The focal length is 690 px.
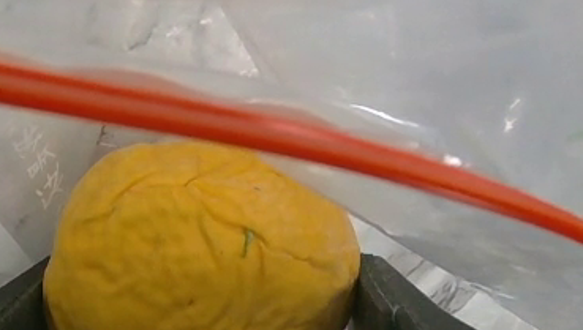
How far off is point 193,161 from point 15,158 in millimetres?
45

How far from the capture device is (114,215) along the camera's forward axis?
0.113 meters

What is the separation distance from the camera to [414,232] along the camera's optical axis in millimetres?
208

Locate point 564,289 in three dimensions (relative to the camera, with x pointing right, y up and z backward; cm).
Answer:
(9.8, -4.5, -25.2)

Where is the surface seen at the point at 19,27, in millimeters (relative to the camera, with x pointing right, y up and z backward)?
(-55, 28, -134)

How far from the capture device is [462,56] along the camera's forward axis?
0.641 feet

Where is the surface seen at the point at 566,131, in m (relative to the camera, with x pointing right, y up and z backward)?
(0.089, 0.011, -0.229)

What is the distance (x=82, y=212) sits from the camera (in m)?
0.115

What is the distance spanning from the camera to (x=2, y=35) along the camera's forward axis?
133 millimetres

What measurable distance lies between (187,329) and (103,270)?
0.017 m

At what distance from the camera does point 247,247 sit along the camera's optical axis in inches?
4.43

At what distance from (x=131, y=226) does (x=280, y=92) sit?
6.8 centimetres

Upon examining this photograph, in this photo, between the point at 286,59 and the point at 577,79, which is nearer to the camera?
the point at 286,59

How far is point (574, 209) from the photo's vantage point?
0.243 m

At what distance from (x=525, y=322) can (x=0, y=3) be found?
20.1cm

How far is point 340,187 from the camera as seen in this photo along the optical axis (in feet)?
0.617

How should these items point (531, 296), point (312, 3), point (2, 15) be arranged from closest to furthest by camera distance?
point (2, 15) → point (312, 3) → point (531, 296)

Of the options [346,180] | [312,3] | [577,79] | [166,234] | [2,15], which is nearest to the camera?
[166,234]

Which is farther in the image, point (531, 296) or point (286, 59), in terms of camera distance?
point (531, 296)

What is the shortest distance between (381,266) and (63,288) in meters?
0.060

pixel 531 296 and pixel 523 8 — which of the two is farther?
pixel 531 296

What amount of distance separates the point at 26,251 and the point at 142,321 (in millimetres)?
52

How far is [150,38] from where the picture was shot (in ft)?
0.487
